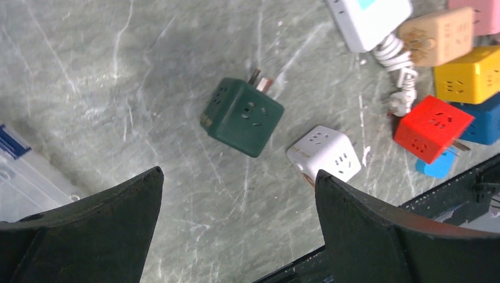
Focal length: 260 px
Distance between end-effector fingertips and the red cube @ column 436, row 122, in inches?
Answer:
Distance is 12.0 inches.
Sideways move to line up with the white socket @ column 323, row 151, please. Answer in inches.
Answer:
3.4 inches to the right.
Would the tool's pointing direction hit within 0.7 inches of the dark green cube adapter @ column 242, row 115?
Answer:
no
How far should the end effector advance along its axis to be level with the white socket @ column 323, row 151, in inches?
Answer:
3.4 inches from the fingertips.
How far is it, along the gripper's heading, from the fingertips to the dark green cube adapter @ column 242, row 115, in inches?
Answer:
The dark green cube adapter @ column 242, row 115 is 3.2 inches ahead.
